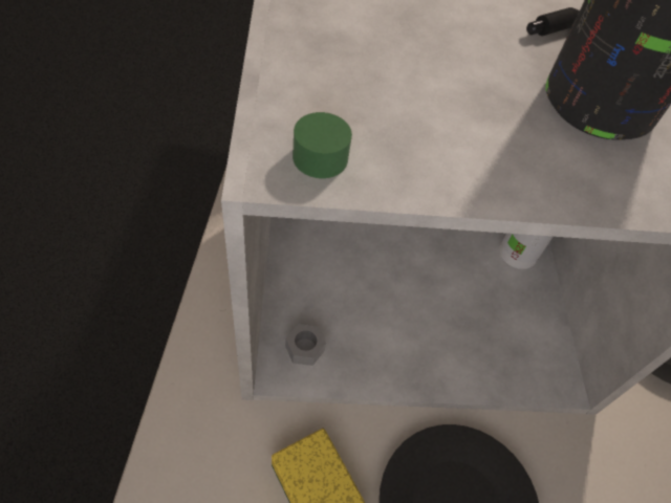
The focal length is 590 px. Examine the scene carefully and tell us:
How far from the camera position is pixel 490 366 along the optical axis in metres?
0.668

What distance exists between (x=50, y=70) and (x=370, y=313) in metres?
2.029

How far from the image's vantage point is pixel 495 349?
681mm

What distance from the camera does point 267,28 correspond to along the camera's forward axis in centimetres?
46.5

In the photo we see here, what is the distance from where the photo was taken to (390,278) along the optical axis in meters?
0.724

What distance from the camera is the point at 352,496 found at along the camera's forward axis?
0.558 meters

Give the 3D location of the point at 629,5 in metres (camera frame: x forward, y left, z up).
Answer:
(0.352, -0.178, 0.149)

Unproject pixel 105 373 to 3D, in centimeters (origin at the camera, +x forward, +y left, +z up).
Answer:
(157.2, 60.9, -32.3)

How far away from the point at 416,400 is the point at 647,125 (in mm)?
362

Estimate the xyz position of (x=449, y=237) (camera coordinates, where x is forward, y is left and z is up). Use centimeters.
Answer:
(77.0, -15.0, 1.9)

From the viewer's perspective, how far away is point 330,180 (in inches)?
14.95

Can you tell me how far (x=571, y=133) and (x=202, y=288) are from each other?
45.3cm

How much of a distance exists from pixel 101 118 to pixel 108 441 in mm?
1165

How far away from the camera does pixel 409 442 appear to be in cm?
60.6

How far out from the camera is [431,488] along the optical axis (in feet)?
1.945

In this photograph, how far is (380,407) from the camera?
0.642 meters

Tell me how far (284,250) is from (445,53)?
1.125 feet

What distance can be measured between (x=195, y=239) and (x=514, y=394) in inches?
53.81
